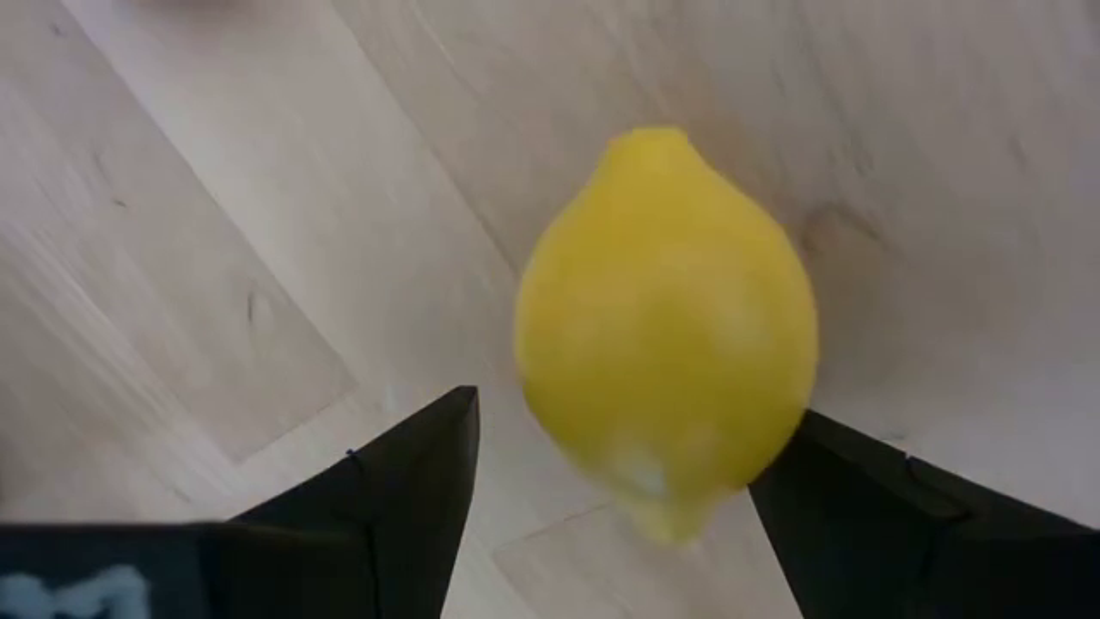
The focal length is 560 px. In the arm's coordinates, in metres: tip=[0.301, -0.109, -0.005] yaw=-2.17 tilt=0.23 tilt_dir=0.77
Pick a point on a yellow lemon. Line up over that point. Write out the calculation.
Yellow lemon: pixel (666, 317)
Spot straight below the gripper: (606, 404)
Offset right in the image ~ 0.010 m
Offset up in the image ~ 0.029 m
Image right, in the arm's axes = (cos(yaw), sin(yaw)) = (cos(-2.17), sin(-2.17)) = (-0.564, -0.826)
Image up, in the arm's axes = (-sin(yaw), cos(yaw)) = (0.826, -0.564)
Move = offset right * image right + offset up * image up = 0.010 * (-0.564, -0.826) + 0.029 * (0.826, -0.564) = (0.018, -0.025) m
Target = tip + move = (0.301, -0.109) + (0.018, -0.025) = (0.319, -0.134) m
Distance to move = sqrt(0.018**2 + (-0.025)**2) = 0.031 m
Lined up already (within 0.02 m)? 0.031 >= 0.02, so no
